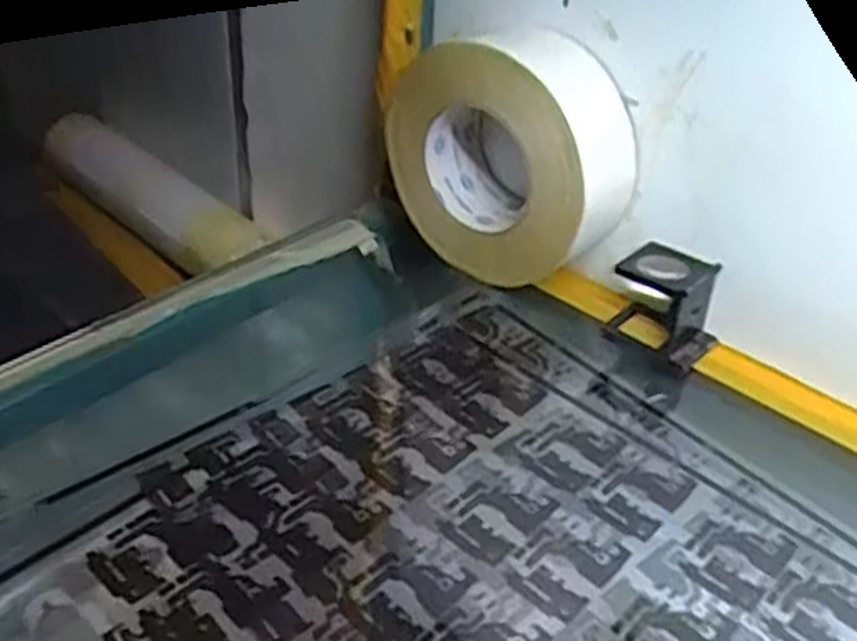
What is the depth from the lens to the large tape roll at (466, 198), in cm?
49.5
